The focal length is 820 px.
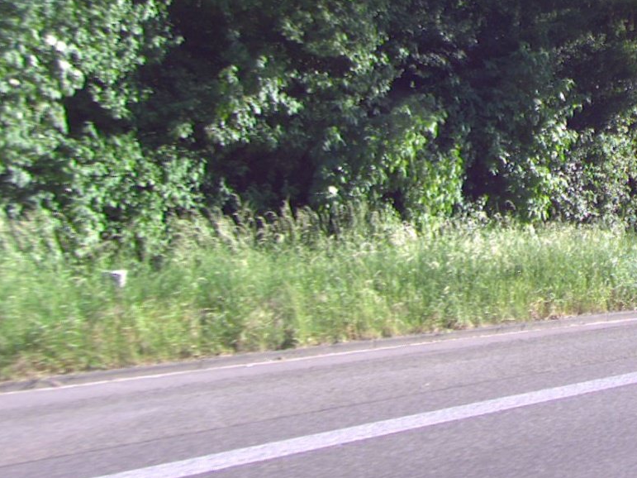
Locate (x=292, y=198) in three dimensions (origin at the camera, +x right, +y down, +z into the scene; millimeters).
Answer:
(-399, -666, 14063)

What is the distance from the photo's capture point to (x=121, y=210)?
446 inches

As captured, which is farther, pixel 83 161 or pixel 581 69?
pixel 581 69

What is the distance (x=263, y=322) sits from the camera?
28.7 feet

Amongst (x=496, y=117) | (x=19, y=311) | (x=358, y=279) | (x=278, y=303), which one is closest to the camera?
(x=19, y=311)

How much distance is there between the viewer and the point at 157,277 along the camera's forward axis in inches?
370

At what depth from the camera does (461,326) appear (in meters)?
10.0

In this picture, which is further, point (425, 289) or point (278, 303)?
point (425, 289)

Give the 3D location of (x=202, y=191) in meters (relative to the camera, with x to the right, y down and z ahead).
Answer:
(-1.63, -0.67, 12.51)

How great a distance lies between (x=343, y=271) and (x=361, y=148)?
10.1 feet

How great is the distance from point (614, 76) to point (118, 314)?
40.3ft

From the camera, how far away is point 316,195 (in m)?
12.4

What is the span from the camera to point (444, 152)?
13811 mm

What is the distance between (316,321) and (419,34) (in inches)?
267

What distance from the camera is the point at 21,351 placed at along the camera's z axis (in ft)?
25.3

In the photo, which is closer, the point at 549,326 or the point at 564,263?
the point at 549,326

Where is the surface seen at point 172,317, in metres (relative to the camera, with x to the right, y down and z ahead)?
(-1.38, 0.73, 8.49)

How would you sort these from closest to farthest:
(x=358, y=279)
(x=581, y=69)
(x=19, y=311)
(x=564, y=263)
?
(x=19, y=311) → (x=358, y=279) → (x=564, y=263) → (x=581, y=69)

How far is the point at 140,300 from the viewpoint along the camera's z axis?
28.3 ft

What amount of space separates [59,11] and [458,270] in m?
5.66

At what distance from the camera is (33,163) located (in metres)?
10.9

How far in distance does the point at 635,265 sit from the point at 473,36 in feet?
16.9

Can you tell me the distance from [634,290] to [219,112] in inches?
257
